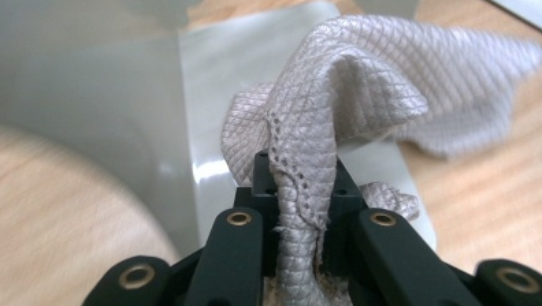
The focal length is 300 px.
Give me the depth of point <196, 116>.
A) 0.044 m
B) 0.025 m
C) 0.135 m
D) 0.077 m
C)
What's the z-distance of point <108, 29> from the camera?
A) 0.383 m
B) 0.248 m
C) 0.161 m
C)
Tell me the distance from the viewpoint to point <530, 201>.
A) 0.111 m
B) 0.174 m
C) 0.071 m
A)
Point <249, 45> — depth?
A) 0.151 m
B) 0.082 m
A)
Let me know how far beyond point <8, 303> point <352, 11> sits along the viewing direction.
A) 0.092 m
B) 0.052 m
B)
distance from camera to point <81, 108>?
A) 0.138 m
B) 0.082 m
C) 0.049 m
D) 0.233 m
A)
